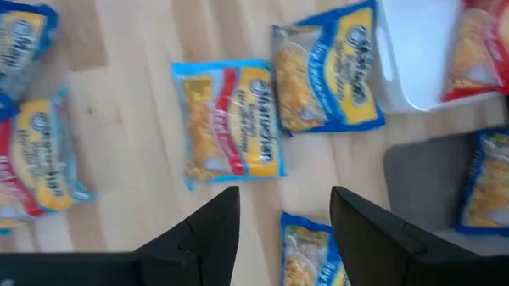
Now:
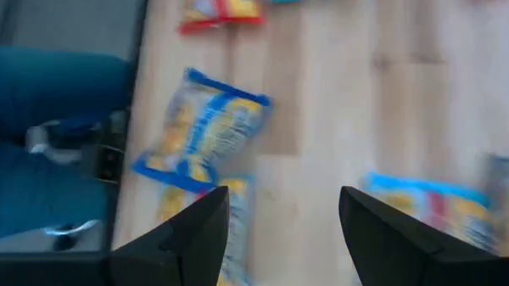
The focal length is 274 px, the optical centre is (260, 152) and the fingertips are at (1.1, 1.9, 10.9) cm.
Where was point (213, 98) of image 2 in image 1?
out of view
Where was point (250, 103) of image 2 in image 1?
[30, 15]
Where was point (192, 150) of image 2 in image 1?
out of view
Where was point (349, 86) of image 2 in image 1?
out of view
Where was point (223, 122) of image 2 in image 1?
[2, 41]
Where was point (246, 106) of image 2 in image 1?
[25, 19]
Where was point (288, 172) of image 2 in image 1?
[98, 83]
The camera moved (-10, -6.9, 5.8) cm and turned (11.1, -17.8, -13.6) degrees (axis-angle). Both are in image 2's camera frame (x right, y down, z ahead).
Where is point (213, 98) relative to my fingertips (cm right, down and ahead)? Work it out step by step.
Same point in image 1: out of view, so can't triangulate
Depth by eye ≈ 32.8 cm
Right of the camera = (x − centre x) × depth / focal length = (213 − 260) × 32.8 / 274 = -5.6 cm
Down from the camera = (y − centre y) × depth / focal length = (98 − 152) × 32.8 / 274 = -6.5 cm
Offset = (right, down, depth) − fingertips = (-5.6, -6.5, 32.8) − (1.1, 1.9, 10.9) = (-6.7, -8.4, 21.9) cm
Between the fingers? no
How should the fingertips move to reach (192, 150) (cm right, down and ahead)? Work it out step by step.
Same point in image 1: out of view, so can't triangulate
Depth by eye ≈ 31.1 cm
Right of the camera = (x − centre x) × depth / focal length = (192 − 260) × 31.1 / 274 = -7.7 cm
Down from the camera = (y − centre y) × depth / focal length = (150 − 152) × 31.1 / 274 = -0.2 cm
Offset = (right, down, depth) − fingertips = (-7.7, -0.2, 31.1) − (1.1, 1.9, 10.9) = (-8.8, -2.1, 20.2) cm
Between the fingers? no
